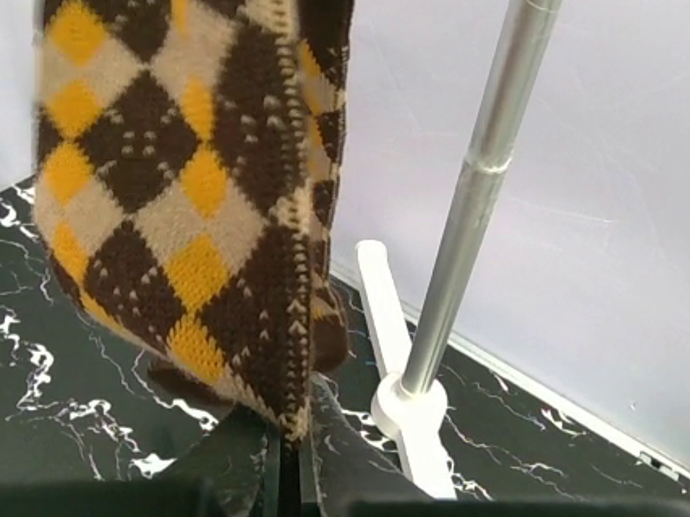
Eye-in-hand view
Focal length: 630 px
1. I need to know: is point column 394, row 31 over 30 inches from the camera? Yes or no?
No.
2. How far from the camera would you say point column 491, row 86 is? [inches] Just the number.
12.4
3. Report the depth value at point column 415, row 454. [inches] Just the number.
18.6
